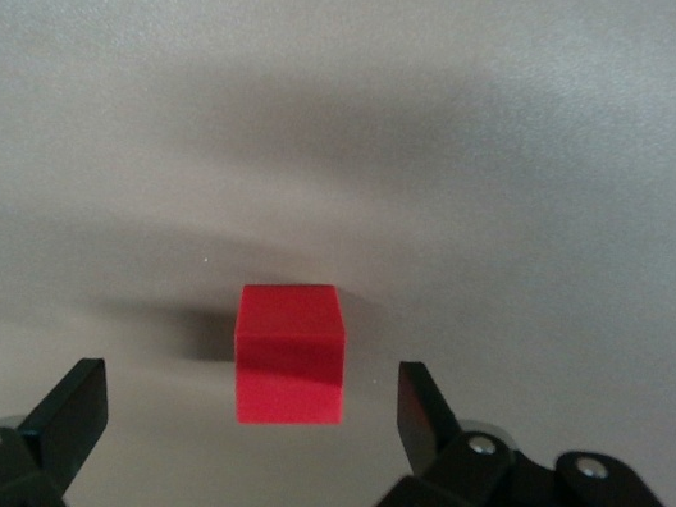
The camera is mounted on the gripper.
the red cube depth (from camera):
14.8 cm
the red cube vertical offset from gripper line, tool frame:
up by 1.9 cm
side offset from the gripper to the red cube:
right by 1.2 cm
